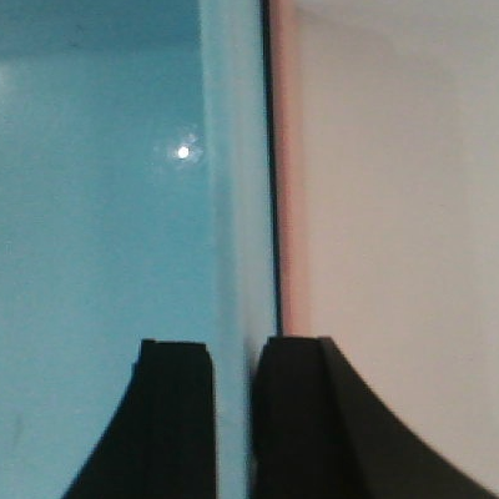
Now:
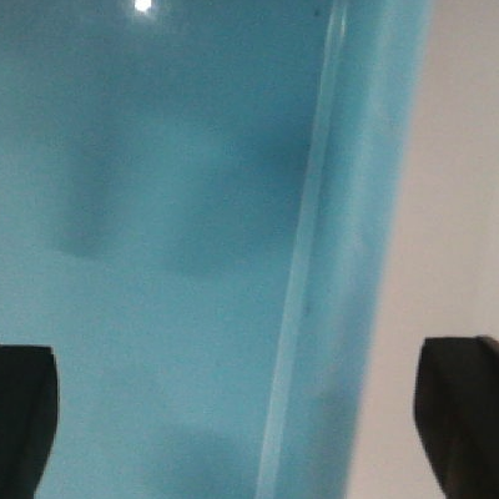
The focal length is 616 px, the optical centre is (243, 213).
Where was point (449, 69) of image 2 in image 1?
[382, 136]
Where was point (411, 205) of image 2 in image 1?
[378, 230]
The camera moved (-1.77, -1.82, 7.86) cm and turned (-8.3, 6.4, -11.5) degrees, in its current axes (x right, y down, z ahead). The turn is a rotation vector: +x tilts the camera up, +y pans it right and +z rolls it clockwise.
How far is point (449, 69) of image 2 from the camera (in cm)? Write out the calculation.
In image 1: (382, 136)
Lens distortion: small
With the camera's turn undone = (382, 136) rotated by (8.3, -6.4, 11.5) degrees = (336, 69)
Parallax in x = 336 − 449 = -113 px
Pixels from centre = 336 − 243 = 93 px
Depth = (focal length × move right − pixels from centre × move ahead) / parallax = (616 × (-1.77) − 93 × 7.86) / (-113) = (-1090.32 − 730.98) / (-113) = -1821.3 / (-113) = 16.1 cm
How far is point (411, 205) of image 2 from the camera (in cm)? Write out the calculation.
In image 1: (378, 230)
Lens distortion: small
With the camera's turn undone = (378, 230) rotated by (8.3, -6.4, 11.5) degrees = (311, 161)
Parallax in x = 311 − 411 = -100 px
Pixels from centre = 311 − 243 = 68 px
Depth = (focal length × move right − pixels from centre × move ahead) / parallax = (616 × (-1.77) − 68 × 7.86) / (-100) = (-1090.32 − 534.48) / (-100) = -1624.8 / (-100) = 16.2 cm
